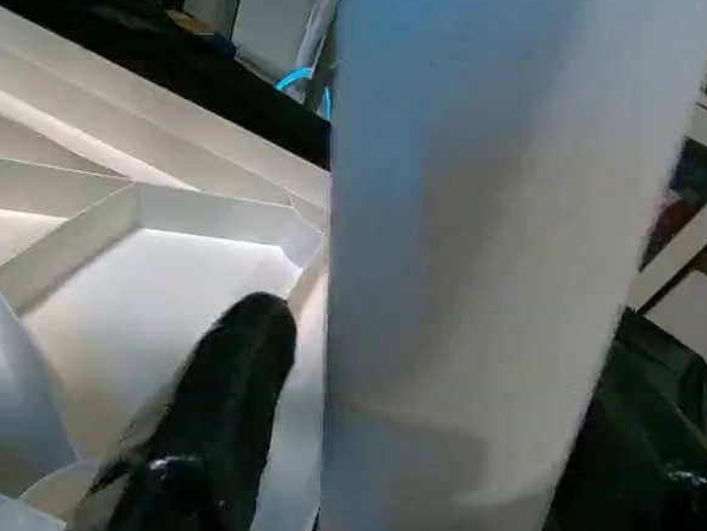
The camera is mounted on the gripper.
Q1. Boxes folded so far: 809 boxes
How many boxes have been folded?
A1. So far, 809 boxes have been folded.

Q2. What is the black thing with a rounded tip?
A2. It looks like a finger of the gripper.

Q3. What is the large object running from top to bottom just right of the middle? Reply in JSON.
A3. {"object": "flat white panel"}

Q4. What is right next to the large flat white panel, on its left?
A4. An open white box-like structure.

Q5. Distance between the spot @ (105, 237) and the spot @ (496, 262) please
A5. 25.3 centimetres.

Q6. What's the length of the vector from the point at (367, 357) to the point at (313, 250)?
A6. 25.9 centimetres.

